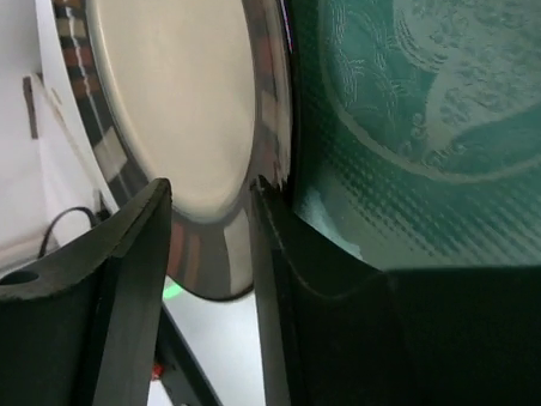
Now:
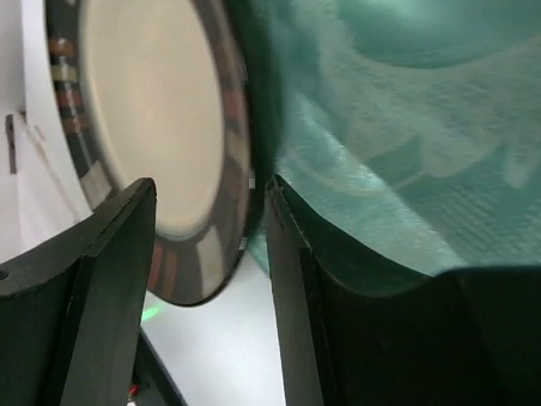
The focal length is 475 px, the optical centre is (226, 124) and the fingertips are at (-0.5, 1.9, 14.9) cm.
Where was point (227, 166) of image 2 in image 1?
[259, 136]
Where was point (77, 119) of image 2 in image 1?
[87, 80]
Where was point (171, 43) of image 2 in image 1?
out of view
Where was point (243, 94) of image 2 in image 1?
[283, 40]
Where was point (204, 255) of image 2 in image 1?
[232, 244]
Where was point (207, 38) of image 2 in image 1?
out of view
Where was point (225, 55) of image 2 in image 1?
out of view
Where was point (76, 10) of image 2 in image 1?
out of view
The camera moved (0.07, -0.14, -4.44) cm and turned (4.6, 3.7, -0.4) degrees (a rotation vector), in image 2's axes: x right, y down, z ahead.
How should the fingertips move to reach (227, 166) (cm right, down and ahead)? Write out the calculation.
In image 1: (259, 136)
Lens distortion: small
Corrected for the turn = (259, 136) rotated by (-4.6, -3.7, 0.4) degrees = (228, 174)
Shift in y = 174 - 166 = 8 px, too small to triangulate
Depth by eye ≈ 20.2 cm
Right of the camera = (x - centre x) * depth / focal length = (227 - 226) * 20.2 / 475 = 0.0 cm
Down from the camera = (y - centre y) * depth / focal length = (166 - 124) * 20.2 / 475 = 1.8 cm
From the fingertips = (right, down, depth) - fingertips = (0.0, 1.8, 20.2) - (-0.5, 1.9, 14.9) = (0.5, -0.1, 5.3) cm
Between the fingers? no
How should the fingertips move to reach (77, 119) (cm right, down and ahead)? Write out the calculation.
In image 1: (87, 80)
Lens distortion: small
Corrected for the turn = (87, 80) rotated by (-4.6, -3.7, 0.4) degrees = (54, 117)
Shift in x = 54 - 77 = -23 px
Pixels from centre = 54 - 226 = -172 px
Depth = (focal length * move right - pixels from centre * move ahead) / shift = (475 * 0.07 - (-172) * (-4.44)) / (-23) = (33.25 - 763.68) / (-23) = -730.43 / (-23) = 31.8 cm
Right of the camera = (x - centre x) * depth / focal length = (77 - 226) * 31.8 / 475 = -10.0 cm
Down from the camera = (y - centre y) * depth / focal length = (119 - 124) * 31.8 / 475 = -0.3 cm
From the fingertips = (right, down, depth) - fingertips = (-10.0, -0.3, 31.8) - (-0.5, 1.9, 14.9) = (-9.5, -2.2, 16.9) cm
Between the fingers? no
